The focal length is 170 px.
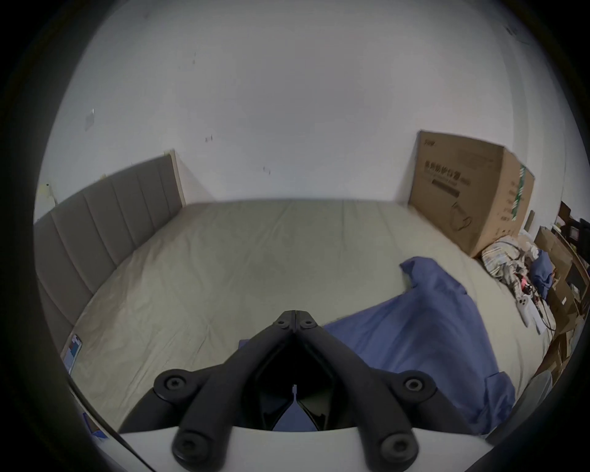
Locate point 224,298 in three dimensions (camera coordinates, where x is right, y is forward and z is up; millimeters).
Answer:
(-176, 393, -155)

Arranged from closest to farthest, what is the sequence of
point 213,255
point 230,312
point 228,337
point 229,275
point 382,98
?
1. point 228,337
2. point 230,312
3. point 229,275
4. point 213,255
5. point 382,98

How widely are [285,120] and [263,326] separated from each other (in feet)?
3.034

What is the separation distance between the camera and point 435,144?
0.652m

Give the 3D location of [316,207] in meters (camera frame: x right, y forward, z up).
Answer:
(0.109, 0.872, 0.148)

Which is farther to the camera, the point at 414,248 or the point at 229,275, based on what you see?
the point at 414,248

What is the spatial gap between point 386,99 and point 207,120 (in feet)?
3.340

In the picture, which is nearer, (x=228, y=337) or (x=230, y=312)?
(x=228, y=337)

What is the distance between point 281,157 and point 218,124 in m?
0.415

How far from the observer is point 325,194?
101.1 centimetres

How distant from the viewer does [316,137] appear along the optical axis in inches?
32.99

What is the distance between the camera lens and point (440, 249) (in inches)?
21.50

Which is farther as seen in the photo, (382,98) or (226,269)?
(382,98)

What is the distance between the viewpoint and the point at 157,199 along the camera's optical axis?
0.722 m

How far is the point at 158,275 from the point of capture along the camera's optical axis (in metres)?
0.443

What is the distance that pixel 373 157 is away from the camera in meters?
0.884

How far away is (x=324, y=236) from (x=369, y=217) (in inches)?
11.62

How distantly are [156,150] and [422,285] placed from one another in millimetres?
1515

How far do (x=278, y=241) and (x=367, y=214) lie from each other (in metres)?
0.477

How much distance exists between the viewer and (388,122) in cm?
76.3

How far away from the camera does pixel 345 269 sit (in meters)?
0.485

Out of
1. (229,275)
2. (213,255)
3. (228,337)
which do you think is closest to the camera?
(228,337)

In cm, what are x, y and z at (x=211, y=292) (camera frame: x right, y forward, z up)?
(-22.0, 40.6, -14.7)
